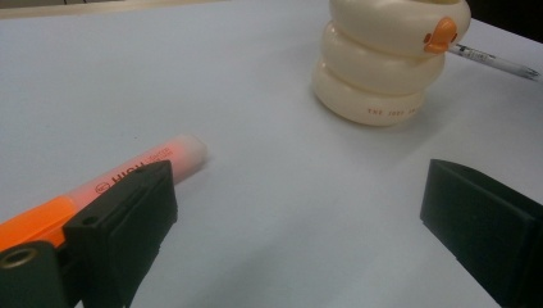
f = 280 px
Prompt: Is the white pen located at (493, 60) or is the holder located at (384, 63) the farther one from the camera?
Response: the white pen

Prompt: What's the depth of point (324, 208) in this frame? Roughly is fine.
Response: approx. 18 centimetres

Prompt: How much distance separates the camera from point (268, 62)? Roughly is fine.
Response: approx. 30 centimetres

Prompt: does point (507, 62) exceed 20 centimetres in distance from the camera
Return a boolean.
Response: true

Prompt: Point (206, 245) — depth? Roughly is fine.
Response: approx. 15 centimetres

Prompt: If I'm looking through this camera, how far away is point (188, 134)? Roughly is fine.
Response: approx. 21 centimetres

